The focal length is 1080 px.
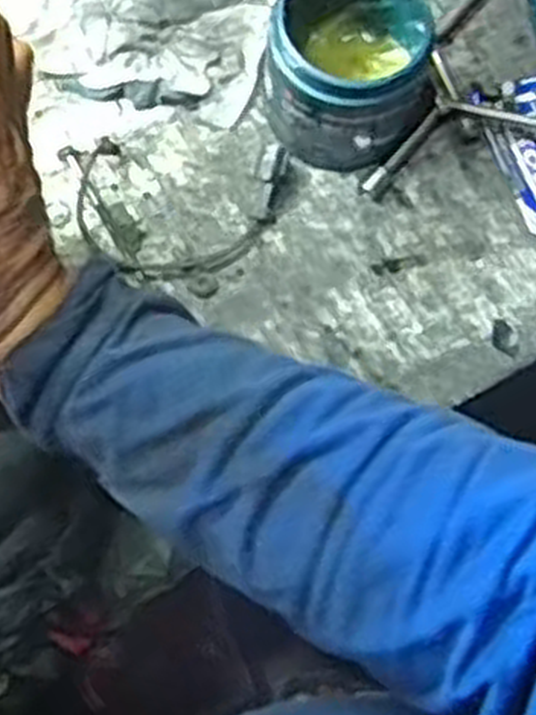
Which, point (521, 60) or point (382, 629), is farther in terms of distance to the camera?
point (521, 60)

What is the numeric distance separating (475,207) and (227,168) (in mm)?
154

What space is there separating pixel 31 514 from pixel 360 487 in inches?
8.85

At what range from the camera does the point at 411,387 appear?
0.628 metres

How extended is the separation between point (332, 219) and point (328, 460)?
0.270 metres

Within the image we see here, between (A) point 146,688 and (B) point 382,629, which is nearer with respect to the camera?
(B) point 382,629

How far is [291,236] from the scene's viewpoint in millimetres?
643

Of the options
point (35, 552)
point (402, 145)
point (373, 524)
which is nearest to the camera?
point (373, 524)

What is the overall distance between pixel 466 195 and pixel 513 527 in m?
0.308

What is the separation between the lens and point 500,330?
634 millimetres

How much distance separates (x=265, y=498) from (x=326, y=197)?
29.3 centimetres

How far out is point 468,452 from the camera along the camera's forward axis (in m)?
0.406

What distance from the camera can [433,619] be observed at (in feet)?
1.299

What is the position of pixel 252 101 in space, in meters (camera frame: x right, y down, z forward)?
(-0.010, -0.160, 0.659)

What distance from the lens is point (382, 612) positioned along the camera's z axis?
0.401 meters

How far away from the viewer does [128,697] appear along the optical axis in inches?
47.69

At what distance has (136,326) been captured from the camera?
41.7 centimetres

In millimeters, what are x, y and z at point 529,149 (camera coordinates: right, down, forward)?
(163, -130, 663)

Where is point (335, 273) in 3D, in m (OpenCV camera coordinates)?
(0.040, -0.051, 0.638)

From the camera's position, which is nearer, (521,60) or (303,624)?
(303,624)

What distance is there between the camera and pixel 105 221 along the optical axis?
0.637 m

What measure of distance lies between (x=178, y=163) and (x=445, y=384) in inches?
8.16

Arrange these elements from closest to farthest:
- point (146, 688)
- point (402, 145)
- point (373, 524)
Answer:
point (373, 524)
point (402, 145)
point (146, 688)
